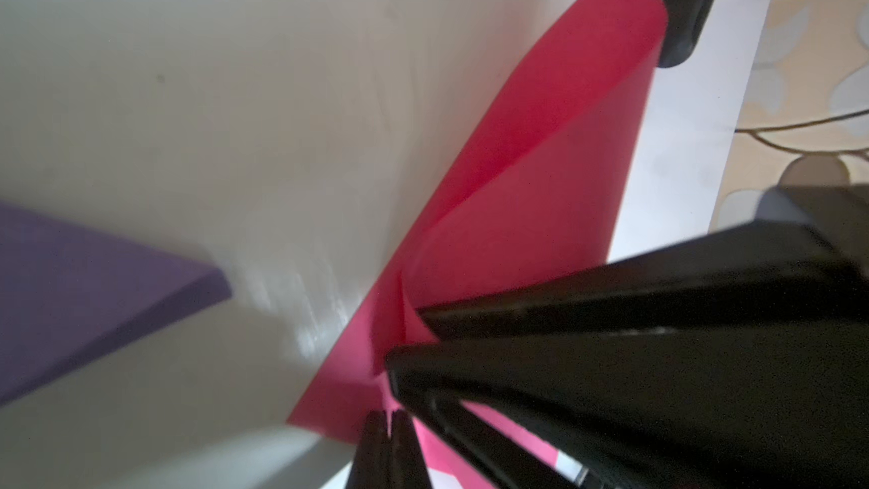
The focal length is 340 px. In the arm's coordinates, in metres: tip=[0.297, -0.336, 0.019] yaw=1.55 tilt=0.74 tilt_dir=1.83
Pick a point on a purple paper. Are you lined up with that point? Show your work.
Purple paper: pixel (30, 292)
Where the gripper would land if it went straight down: (376, 416)
Offset right in the image ≈ -0.060 m
Offset up in the image ≈ 0.056 m
Image right, in the arm's axes = (cos(yaw), sin(yaw)) = (cos(1.55), sin(1.55)) = (0.021, 1.000)
Image up, in the arm's axes = (-sin(yaw), cos(yaw)) = (-1.000, 0.021)
Move = offset right × image right + offset up × image up = -0.060 × (0.021, 1.000) + 0.056 × (-1.000, 0.021) = (-0.057, -0.059) m
Target = tip + move = (0.297, -0.336) + (-0.057, -0.059) = (0.240, -0.395) m
Distance to move = √((-0.057)² + (-0.059)²) = 0.082 m
Lined up (within 0.02 m)? 0.082 ≥ 0.02, so no
